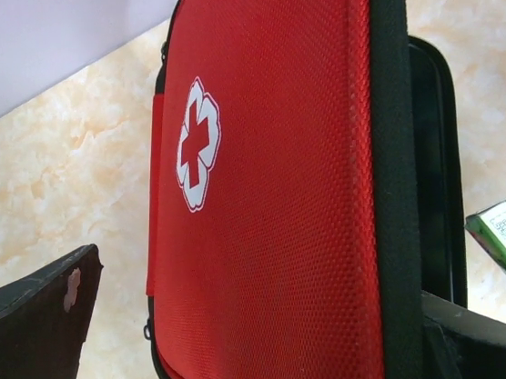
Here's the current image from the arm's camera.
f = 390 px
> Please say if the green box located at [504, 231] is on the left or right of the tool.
Right.
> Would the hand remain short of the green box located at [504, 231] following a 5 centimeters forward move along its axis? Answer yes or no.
No.
